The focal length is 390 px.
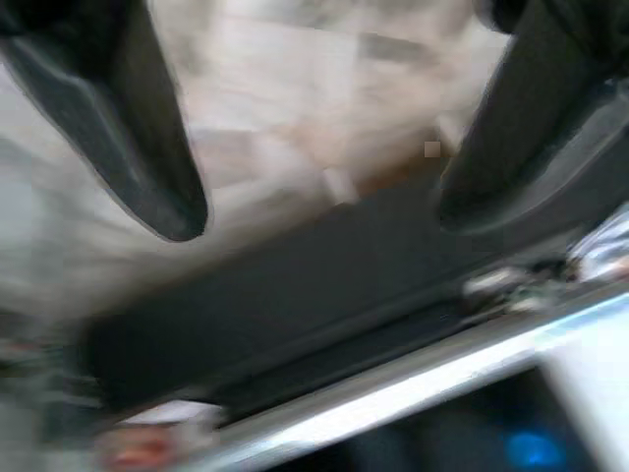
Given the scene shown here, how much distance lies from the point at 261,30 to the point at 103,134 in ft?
2.912

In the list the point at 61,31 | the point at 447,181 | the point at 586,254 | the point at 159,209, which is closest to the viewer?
the point at 61,31

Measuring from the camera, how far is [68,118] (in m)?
0.052

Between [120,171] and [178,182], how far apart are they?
0.54 inches

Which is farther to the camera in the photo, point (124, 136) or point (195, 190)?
point (195, 190)

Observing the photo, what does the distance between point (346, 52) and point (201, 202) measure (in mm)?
925

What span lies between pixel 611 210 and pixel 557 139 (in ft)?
3.313

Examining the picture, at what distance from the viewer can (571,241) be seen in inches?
34.67

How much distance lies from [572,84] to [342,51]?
3.006ft

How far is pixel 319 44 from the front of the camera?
34.56 inches

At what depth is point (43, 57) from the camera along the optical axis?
0.045 m

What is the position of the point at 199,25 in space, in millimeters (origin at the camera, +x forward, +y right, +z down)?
(778, -232, -443)

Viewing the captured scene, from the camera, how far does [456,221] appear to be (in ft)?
0.372

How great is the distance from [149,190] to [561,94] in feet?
0.311

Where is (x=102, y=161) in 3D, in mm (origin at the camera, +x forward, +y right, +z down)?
(61, -33, -13)

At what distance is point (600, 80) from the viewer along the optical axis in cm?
8.2

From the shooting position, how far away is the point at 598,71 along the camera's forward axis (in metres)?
0.082

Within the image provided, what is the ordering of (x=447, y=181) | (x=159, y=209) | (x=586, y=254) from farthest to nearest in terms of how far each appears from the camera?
(x=586, y=254) > (x=447, y=181) > (x=159, y=209)

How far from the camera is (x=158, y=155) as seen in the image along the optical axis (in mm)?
66

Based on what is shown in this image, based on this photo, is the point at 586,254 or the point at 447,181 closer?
the point at 447,181

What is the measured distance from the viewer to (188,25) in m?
0.772

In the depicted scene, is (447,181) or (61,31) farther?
(447,181)

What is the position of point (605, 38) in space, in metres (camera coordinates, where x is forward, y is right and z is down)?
(0.078, 0.059, -0.042)
